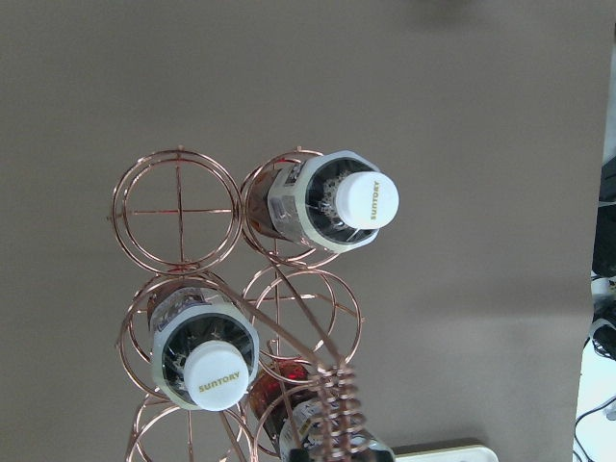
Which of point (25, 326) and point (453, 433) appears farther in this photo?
point (453, 433)

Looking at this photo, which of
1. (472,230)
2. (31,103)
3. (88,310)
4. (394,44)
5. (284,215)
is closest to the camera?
(284,215)

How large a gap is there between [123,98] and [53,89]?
0.224ft

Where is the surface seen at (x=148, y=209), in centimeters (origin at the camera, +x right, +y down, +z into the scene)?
(-17.7, -2.7, 49.6)

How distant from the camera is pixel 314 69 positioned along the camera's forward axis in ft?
1.709

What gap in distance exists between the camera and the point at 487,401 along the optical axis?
2.156 ft

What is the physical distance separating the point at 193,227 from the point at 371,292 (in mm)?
242

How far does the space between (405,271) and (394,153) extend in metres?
0.157

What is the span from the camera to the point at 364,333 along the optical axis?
0.596 metres

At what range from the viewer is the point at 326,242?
0.920 feet

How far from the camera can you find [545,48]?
0.587 meters

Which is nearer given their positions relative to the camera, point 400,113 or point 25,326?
point 25,326

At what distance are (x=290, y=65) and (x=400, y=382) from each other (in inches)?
17.25

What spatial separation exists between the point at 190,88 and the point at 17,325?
31.9 centimetres

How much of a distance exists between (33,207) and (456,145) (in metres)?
0.502

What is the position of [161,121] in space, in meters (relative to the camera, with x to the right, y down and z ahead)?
(-0.161, -0.122, 0.489)

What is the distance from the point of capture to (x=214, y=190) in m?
0.514

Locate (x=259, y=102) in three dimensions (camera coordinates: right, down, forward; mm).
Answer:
(-56, -150, 511)

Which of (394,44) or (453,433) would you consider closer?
(394,44)

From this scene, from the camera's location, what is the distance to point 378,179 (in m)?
0.262

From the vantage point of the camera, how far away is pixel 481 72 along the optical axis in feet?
1.879

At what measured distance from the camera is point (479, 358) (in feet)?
2.112

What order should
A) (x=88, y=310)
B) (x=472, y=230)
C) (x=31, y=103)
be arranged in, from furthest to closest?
1. (x=472, y=230)
2. (x=88, y=310)
3. (x=31, y=103)
